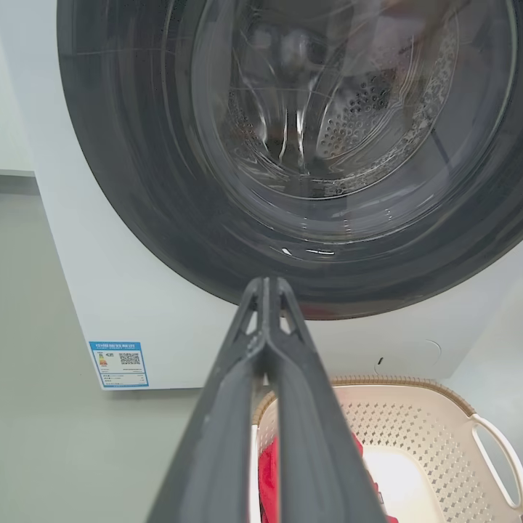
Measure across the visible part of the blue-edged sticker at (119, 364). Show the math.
Real size: about 7.0 cm
Endpoints: (95, 364), (144, 364)
Size in pixels = 144 - 95 = 49 px
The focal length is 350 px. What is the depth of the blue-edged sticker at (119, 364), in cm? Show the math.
Distance from the camera = focal length * real size / size in pixels = 350 * 7.0 / 49 = 50.0 cm
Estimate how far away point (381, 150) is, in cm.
39.1
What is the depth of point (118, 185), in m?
0.321
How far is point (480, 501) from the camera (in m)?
0.416
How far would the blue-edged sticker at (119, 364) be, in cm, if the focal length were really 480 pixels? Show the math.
Distance from the camera = focal length * real size / size in pixels = 480 * 7.0 / 49 = 68.6 cm
